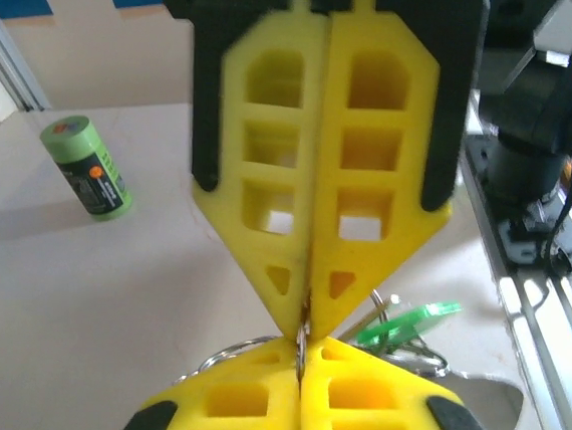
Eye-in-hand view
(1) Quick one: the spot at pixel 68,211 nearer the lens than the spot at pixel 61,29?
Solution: yes
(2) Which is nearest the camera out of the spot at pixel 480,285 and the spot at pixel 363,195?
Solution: the spot at pixel 363,195
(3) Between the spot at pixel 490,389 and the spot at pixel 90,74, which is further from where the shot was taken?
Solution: the spot at pixel 90,74
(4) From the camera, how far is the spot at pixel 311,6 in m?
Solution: around 0.069 metres
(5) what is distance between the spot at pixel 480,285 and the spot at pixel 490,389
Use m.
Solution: around 0.087 metres
